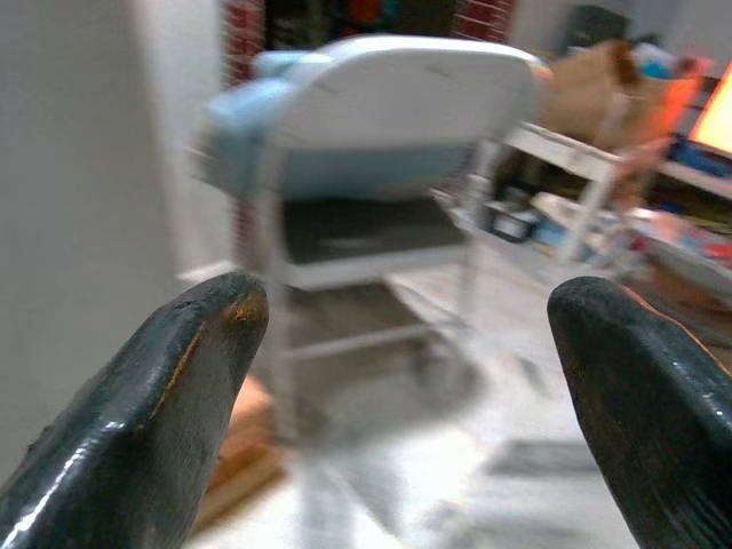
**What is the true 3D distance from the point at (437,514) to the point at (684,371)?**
87.0 centimetres

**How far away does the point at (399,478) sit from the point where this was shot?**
86.3 centimetres

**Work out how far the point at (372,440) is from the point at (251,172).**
56.3 centimetres

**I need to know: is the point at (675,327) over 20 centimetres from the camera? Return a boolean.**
False

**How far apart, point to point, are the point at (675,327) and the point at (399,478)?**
87.8 centimetres

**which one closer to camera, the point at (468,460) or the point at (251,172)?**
The point at (251,172)

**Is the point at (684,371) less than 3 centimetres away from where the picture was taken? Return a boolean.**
False

